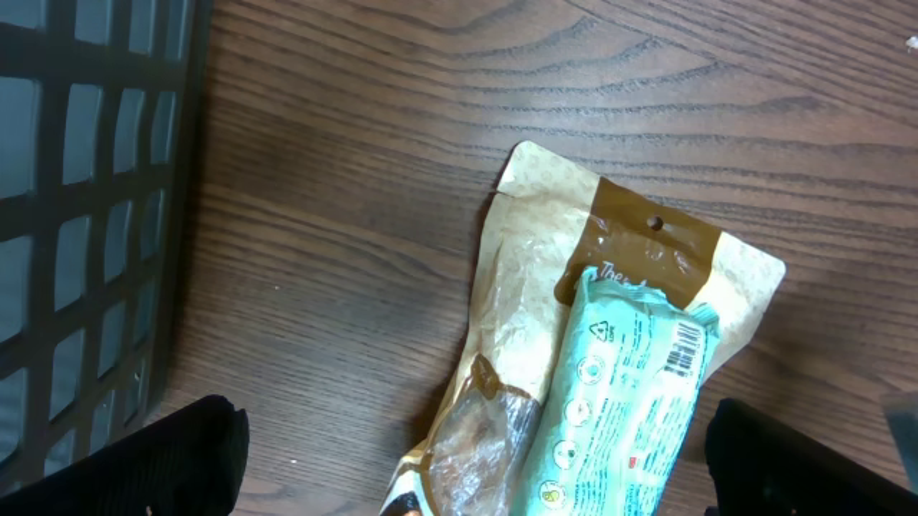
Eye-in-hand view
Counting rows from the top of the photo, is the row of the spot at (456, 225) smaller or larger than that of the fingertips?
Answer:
The row number is smaller for the spot at (456, 225).
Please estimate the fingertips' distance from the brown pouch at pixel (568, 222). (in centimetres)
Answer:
It measures 13.5 centimetres.
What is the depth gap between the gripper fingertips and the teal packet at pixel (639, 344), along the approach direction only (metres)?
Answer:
0.093 metres along the approach axis.
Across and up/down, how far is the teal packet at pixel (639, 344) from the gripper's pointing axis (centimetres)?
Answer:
You'd move 7.7 centimetres to the right and 4.9 centimetres down.
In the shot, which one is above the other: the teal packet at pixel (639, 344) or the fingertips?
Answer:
The teal packet at pixel (639, 344) appears above the fingertips in the shot.
